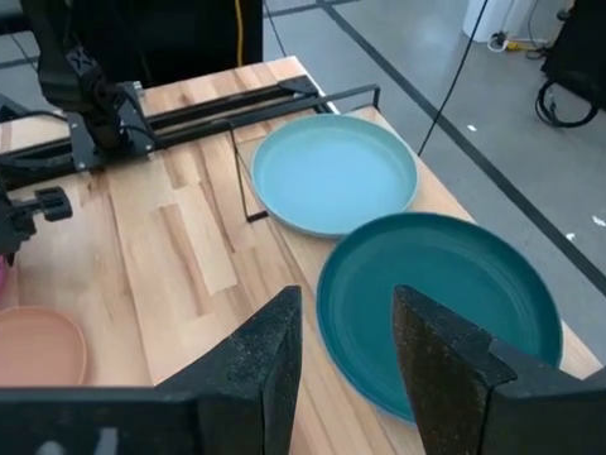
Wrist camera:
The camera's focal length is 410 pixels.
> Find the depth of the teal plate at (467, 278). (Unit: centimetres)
37
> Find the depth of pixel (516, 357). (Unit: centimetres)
7
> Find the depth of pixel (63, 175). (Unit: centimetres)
69
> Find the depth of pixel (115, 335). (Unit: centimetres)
52
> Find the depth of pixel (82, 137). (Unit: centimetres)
71
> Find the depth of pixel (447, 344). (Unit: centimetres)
7
